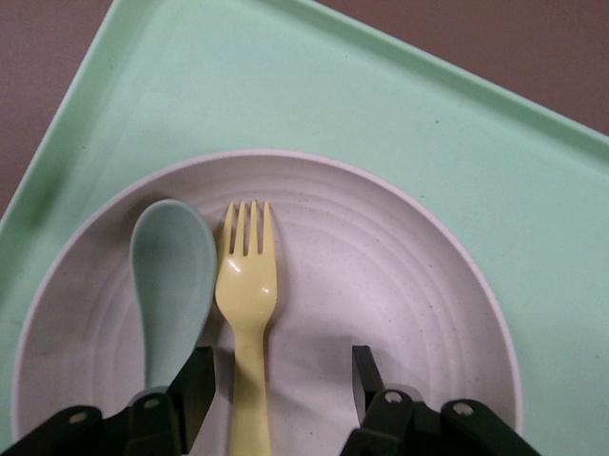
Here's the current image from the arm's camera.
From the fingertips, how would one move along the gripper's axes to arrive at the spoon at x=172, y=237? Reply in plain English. Should be 1.9 inches to the left, 2.2 inches up and 0.1 inches forward.
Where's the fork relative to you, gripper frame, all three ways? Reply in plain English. It's 0.6 inches to the left, 1.4 inches up and 0.1 inches forward.
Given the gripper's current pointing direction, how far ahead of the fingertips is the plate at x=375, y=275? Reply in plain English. Around 0.2 inches to go.
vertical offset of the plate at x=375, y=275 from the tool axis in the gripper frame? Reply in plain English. For the arm to point straight at the plate at x=375, y=275, its up/down shift in the tool frame is 1.5 inches up.
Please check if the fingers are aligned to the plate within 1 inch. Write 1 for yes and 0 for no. 0
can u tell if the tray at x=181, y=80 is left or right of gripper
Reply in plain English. Left, as far as I can tell.
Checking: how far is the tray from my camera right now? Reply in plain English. That's 7.1 inches.
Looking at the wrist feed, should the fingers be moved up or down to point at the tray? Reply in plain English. Move the hand up.
